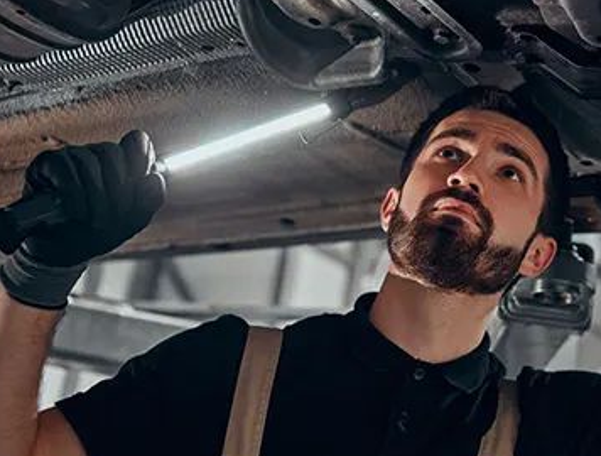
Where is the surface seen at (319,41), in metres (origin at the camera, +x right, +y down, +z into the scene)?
(0.03, -0.31, 2.04)

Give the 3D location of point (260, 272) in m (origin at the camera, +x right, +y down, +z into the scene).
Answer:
(-0.38, 0.43, 11.75)

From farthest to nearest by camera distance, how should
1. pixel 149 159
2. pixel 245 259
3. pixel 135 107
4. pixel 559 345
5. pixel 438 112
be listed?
pixel 245 259 → pixel 559 345 → pixel 135 107 → pixel 438 112 → pixel 149 159

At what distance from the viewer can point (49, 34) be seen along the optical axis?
6.51 ft

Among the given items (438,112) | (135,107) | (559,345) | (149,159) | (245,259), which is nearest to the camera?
(149,159)

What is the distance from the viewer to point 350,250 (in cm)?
1174

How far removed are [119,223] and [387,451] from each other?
0.47m

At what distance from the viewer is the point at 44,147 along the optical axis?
2.62 m

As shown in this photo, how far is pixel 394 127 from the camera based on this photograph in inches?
87.9

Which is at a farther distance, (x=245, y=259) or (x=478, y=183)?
(x=245, y=259)

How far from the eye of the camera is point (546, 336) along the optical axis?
2971mm

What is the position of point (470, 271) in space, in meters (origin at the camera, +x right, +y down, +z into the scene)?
(0.24, 0.06, 1.70)

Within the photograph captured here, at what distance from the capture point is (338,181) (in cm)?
249

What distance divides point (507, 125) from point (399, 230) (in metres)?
0.27

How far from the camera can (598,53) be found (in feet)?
5.78

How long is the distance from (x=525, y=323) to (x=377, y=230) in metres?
0.38

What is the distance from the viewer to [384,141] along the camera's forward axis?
2279 millimetres

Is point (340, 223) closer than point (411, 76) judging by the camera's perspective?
No

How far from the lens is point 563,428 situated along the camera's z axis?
166 cm

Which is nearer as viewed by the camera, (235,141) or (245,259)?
(235,141)

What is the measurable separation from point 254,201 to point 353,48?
0.74 m

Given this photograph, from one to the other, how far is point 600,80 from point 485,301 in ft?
1.23

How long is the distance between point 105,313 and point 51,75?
1959 mm
